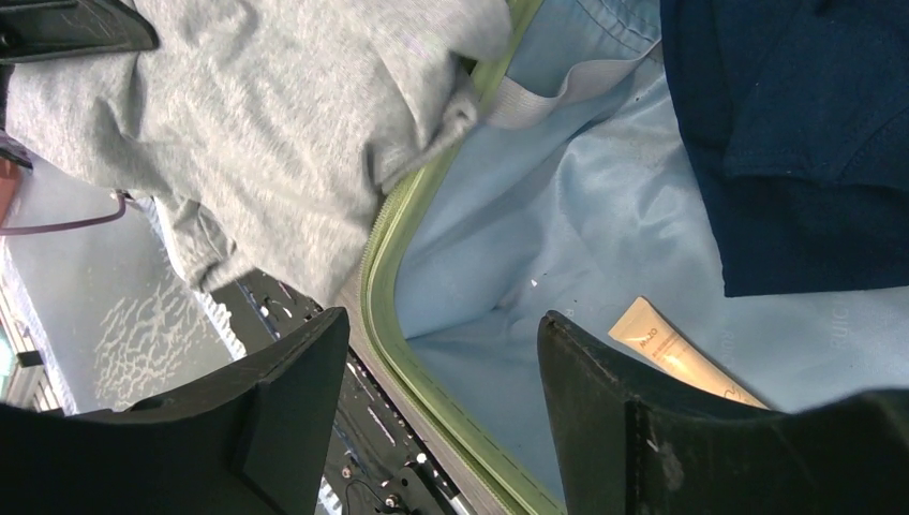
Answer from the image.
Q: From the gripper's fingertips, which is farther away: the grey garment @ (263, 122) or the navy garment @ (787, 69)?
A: navy garment
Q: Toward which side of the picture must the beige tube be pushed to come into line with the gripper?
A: left
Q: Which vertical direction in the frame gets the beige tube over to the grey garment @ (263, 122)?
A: up
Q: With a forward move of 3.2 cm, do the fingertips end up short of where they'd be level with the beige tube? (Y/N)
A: Y
